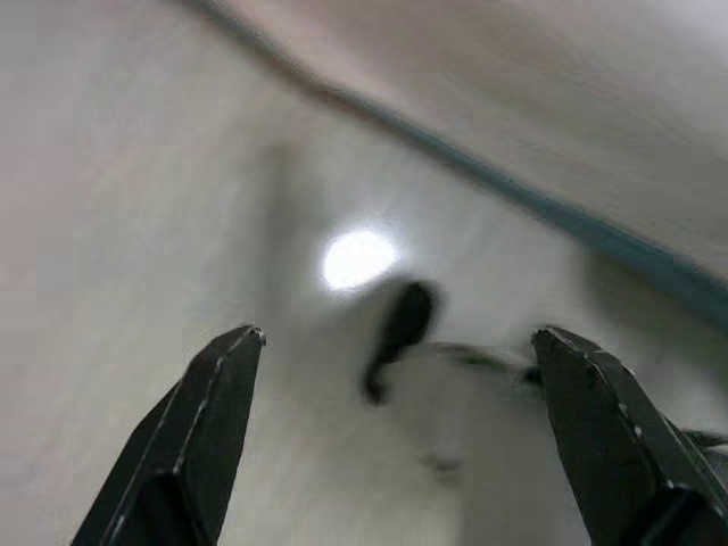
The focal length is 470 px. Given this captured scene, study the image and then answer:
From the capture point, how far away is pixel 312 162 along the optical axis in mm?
609

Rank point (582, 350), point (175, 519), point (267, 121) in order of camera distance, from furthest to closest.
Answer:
point (267, 121) → point (582, 350) → point (175, 519)

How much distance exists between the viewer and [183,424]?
0.244ft

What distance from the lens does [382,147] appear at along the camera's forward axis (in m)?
0.616

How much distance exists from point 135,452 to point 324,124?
58.9cm

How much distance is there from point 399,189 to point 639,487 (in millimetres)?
564

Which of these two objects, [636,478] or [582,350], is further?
[582,350]

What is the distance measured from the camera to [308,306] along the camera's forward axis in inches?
23.96

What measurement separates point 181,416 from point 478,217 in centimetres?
58.4

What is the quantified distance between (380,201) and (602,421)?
1.792 ft

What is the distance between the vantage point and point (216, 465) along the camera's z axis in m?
0.079

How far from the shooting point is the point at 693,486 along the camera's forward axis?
0.065 meters

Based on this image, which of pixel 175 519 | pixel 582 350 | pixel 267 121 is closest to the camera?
pixel 175 519

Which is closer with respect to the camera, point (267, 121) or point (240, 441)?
point (240, 441)

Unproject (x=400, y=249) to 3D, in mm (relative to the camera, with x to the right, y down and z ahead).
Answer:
(45, -28, 616)

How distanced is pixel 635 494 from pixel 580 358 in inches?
1.09

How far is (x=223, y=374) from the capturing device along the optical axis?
3.40 inches

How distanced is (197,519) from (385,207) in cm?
55.9

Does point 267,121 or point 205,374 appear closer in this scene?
point 205,374

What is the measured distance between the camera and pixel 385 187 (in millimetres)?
615

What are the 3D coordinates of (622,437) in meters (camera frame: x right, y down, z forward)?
(0.042, 0.027, 0.076)

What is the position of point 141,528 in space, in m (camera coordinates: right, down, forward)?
(-0.032, 0.036, 0.064)

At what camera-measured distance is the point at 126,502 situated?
63mm
